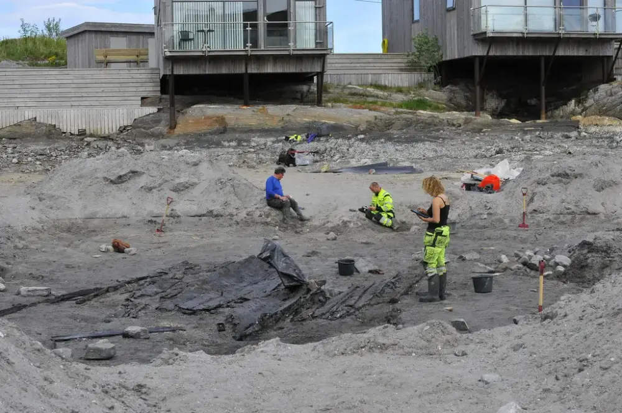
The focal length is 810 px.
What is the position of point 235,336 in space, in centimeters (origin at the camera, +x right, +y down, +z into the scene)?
(-88, 152, 948)

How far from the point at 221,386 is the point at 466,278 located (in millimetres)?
6305

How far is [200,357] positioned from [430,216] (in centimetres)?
415

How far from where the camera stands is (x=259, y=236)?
16125 millimetres

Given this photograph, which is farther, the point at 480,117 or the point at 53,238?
the point at 480,117

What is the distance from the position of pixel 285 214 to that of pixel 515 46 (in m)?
17.8

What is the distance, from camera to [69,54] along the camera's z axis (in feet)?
130

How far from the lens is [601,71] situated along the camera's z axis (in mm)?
33875

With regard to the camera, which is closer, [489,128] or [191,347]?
[191,347]

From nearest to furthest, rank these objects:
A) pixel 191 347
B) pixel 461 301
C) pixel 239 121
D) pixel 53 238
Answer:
pixel 191 347 < pixel 461 301 < pixel 53 238 < pixel 239 121

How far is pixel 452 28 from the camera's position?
33.1 m

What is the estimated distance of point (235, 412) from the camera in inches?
257

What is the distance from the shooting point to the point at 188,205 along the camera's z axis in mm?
17797

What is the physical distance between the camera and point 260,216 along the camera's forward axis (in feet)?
56.0

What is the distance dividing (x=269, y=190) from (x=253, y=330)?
7621mm

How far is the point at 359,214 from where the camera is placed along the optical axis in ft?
55.6

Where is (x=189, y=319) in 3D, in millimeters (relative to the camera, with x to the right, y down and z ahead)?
(-1533, 1423, 10219)

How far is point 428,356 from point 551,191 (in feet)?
34.2

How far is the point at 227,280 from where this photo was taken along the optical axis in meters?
11.7

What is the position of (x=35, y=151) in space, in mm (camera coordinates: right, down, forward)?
(-8959, -1792, 26391)

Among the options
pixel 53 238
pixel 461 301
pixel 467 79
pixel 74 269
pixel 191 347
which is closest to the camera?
pixel 191 347

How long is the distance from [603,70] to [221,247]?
76.8ft
